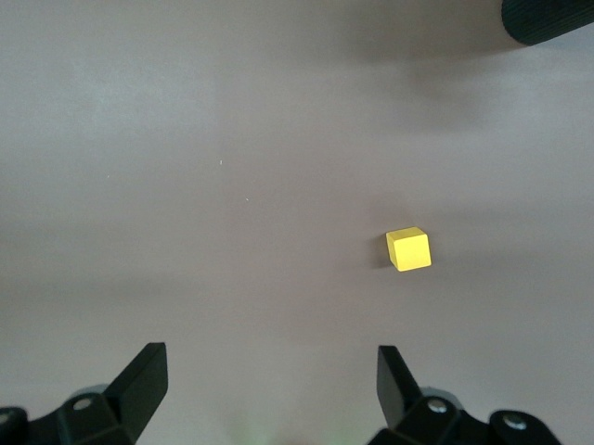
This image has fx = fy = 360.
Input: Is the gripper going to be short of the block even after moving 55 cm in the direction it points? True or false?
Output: false
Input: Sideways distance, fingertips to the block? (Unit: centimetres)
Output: right: 16.9 cm
